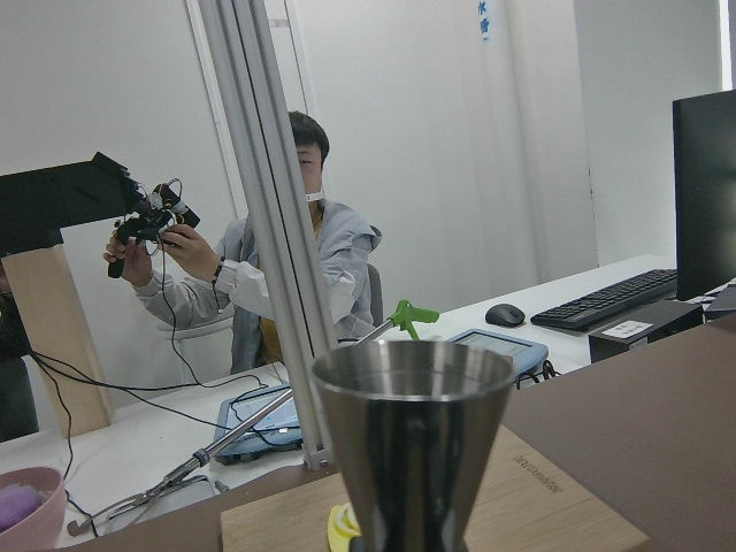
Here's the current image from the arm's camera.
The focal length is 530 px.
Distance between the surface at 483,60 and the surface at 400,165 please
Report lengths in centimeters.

64 centimeters

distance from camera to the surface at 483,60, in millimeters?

2598 millimeters

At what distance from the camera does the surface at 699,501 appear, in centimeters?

47 centimeters

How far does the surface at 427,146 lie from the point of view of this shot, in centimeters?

265 centimeters

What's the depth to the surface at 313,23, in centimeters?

235 centimeters

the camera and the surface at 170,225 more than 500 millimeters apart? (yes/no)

yes

